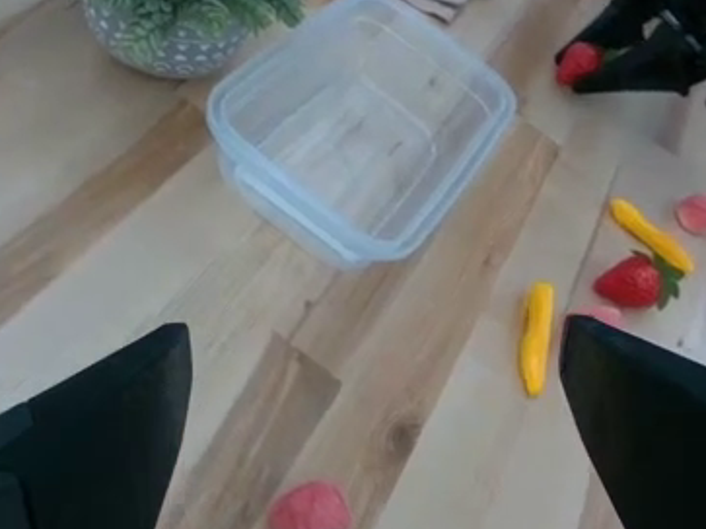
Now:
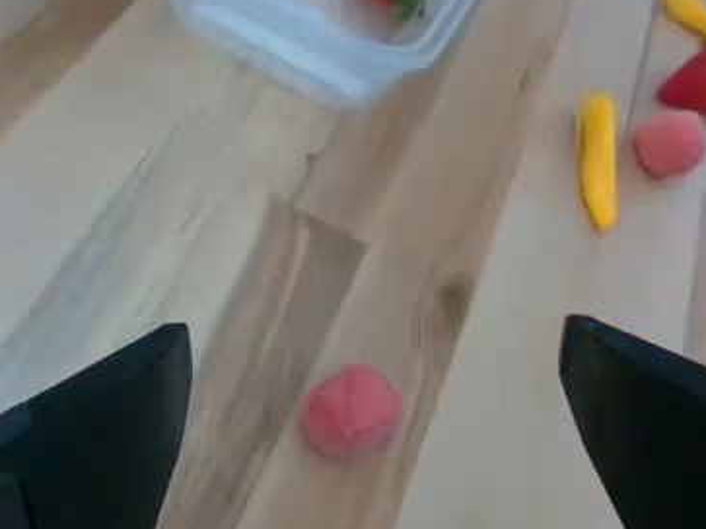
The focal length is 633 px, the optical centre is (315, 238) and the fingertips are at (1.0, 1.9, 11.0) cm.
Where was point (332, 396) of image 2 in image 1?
[297, 503]
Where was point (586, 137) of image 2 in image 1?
[529, 317]
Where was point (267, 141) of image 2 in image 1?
[276, 286]
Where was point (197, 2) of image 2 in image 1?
[238, 169]
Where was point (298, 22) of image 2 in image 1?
[306, 206]
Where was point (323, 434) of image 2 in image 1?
out of view
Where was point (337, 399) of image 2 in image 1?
[301, 506]
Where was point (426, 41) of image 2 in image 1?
[406, 238]
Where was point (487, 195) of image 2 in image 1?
[442, 354]
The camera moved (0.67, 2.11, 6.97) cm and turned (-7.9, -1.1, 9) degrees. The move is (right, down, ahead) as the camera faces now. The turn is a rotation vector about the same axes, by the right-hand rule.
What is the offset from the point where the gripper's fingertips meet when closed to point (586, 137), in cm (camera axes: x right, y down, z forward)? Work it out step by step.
Same point in image 1: (529, 317)
Lens distortion: small
Without the rotation = (529, 317) rotated by (7.9, 1.1, -9) degrees = (545, 194)
Parallax in y = 194 - 137 = 57 px
Pixels from centre = 194 - 238 = -44 px
Depth = (focal length * move down - pixels from centre * move ahead) / parallax = (633 * 2.11 - (-44) * 6.97) / 57 = (1335.63 - (-306.68)) / 57 = 1642.31 / 57 = 28.8 cm
Right of the camera = (x - centre x) * depth / focal length = (586 - 315) * 28.8 / 633 = 12.3 cm
Down from the camera = (y - centre y) * depth / focal length = (137 - 238) * 28.8 / 633 = -4.6 cm
From the fingertips = (right, down, depth) - fingertips = (12.3, -4.6, 28.8) - (1.0, 1.9, 11.0) = (11.3, -6.5, 17.8) cm
Between the fingers? no
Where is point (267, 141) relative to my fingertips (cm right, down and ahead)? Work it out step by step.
Same point in image 1: (276, 286)
Lens distortion: small
Without the rotation = (276, 286) rotated by (7.9, 1.1, -9) degrees = (289, 203)
Parallax in y = 203 - 141 = 62 px
Pixels from centre = 203 - 238 = -35 px
Depth = (focal length * move down - pixels from centre * move ahead) / parallax = (633 * 2.11 - (-35) * 6.97) / 62 = (1335.63 - (-243.95)) / 62 = 1579.58 / 62 = 25.5 cm
Right of the camera = (x - centre x) * depth / focal length = (267 - 315) * 25.5 / 633 = -1.9 cm
Down from the camera = (y - centre y) * depth / focal length = (141 - 238) * 25.5 / 633 = -3.9 cm
From the fingertips = (right, down, depth) - fingertips = (-1.9, -3.9, 25.5) - (1.0, 1.9, 11.0) = (-2.9, -5.8, 14.5) cm
Between the fingers? no
